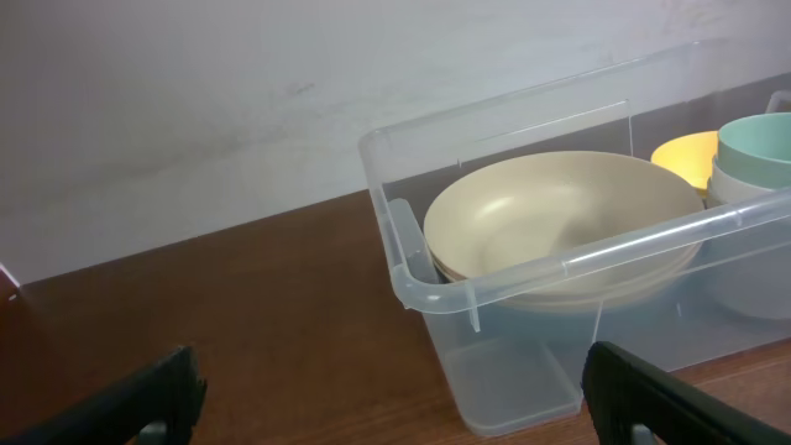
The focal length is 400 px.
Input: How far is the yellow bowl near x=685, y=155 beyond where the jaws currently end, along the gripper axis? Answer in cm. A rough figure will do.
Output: 29 cm in the pointing direction.
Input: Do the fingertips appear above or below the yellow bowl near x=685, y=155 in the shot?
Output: In the shot, the fingertips are below the yellow bowl near x=685, y=155.
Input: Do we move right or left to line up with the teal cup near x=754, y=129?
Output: My answer: right.
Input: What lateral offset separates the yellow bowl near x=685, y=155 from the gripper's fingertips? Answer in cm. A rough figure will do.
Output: 27 cm right to line up with the yellow bowl near x=685, y=155.
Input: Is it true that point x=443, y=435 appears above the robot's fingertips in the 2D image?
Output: No.
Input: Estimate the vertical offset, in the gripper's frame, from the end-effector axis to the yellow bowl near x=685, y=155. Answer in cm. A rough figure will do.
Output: The TCP, moving up or down in the gripper's own frame to center on the yellow bowl near x=685, y=155, needs to go 3 cm down.
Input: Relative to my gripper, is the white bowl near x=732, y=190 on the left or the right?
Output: The white bowl near x=732, y=190? right.
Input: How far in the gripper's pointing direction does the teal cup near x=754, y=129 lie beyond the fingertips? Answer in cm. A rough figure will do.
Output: 19 cm.
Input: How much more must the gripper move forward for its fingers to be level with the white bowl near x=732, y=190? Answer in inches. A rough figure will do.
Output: Around 6 in forward.
